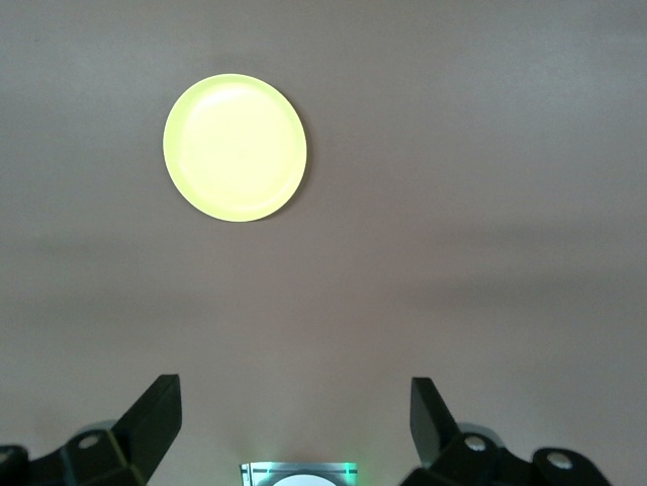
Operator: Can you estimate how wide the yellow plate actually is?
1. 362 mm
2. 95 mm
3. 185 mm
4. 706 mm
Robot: 3
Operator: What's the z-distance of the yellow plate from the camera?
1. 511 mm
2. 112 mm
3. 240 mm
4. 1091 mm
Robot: 1
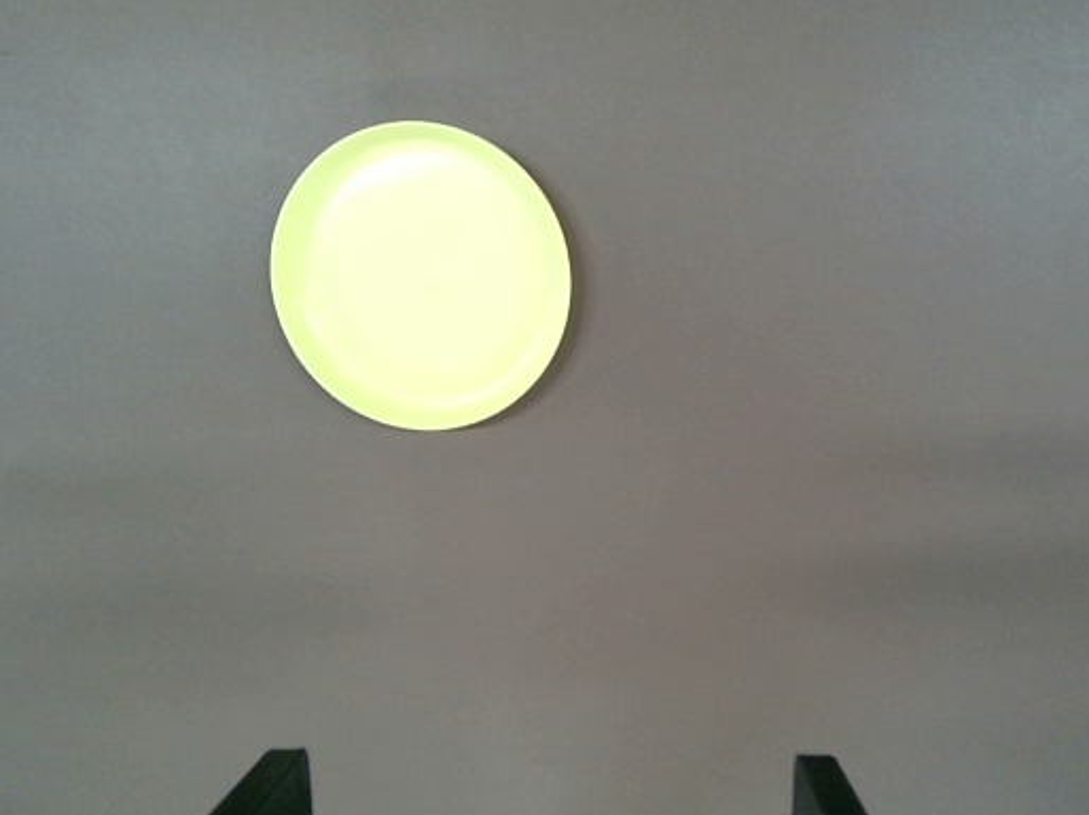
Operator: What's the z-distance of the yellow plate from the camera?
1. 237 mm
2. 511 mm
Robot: 2
